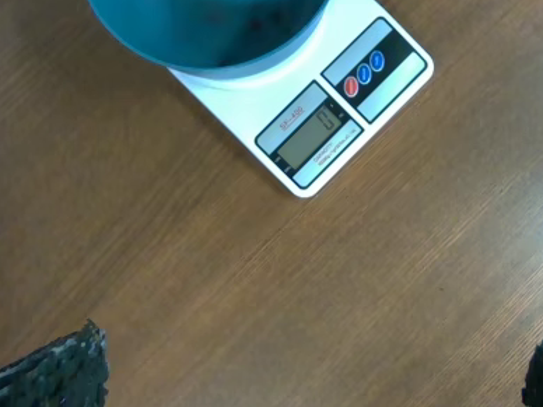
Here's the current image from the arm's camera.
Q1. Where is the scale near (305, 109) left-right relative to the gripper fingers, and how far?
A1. Left by 1.5 centimeters.

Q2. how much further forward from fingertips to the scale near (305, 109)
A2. About 27.7 centimeters.

